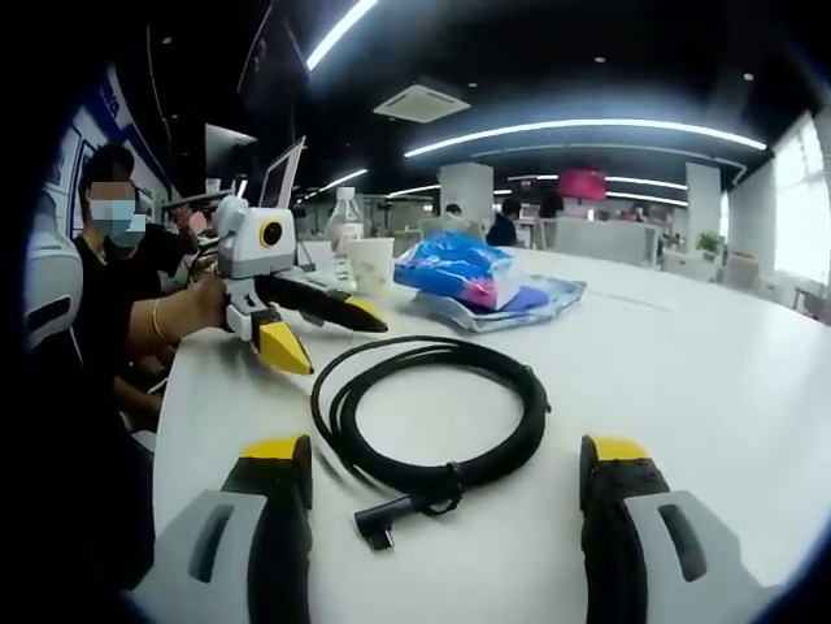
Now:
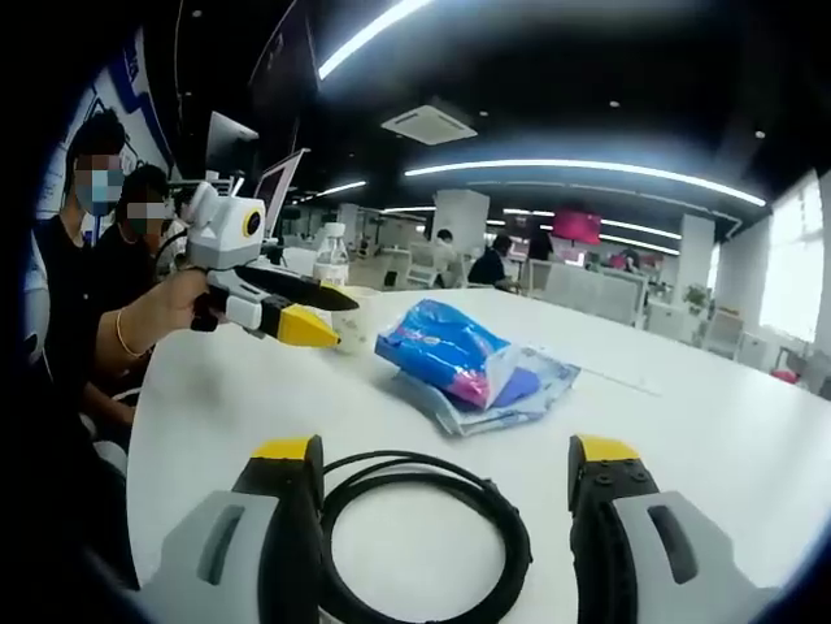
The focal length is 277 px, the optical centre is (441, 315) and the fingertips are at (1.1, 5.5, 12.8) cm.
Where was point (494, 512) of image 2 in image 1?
[510, 375]
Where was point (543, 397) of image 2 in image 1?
[552, 306]
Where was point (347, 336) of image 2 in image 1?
[366, 280]
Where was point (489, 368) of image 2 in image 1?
[495, 274]
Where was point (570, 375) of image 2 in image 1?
[577, 288]
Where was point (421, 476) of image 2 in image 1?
[440, 356]
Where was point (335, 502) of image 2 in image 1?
[360, 380]
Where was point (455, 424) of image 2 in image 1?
[469, 319]
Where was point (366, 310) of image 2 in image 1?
[382, 252]
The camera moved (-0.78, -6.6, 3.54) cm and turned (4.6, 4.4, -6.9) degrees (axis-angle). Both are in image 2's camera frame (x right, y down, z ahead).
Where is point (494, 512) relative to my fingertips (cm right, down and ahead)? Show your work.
In image 1: (510, 375)
Lens distortion: too large to triangulate
Depth ≈ 14.0 cm
Right of the camera ≈ 3.3 cm
Down from the camera ≈ 12.5 cm
From the fingertips = (right, down, depth) - fingertips = (3.3, 12.5, 14.0) - (1.1, 5.5, 12.8) = (2.2, 7.0, 1.2) cm
Is that point where the fingertips would close? no
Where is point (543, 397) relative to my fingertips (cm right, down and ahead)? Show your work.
In image 1: (552, 306)
Lens distortion: too large to triangulate
Depth ≈ 30.2 cm
Right of the camera ≈ 12.1 cm
Down from the camera ≈ 9.6 cm
From the fingertips = (right, down, depth) - fingertips = (12.1, 9.6, 30.2) - (1.1, 5.5, 12.8) = (11.0, 4.1, 17.4) cm
Is that point where the fingertips would close? no
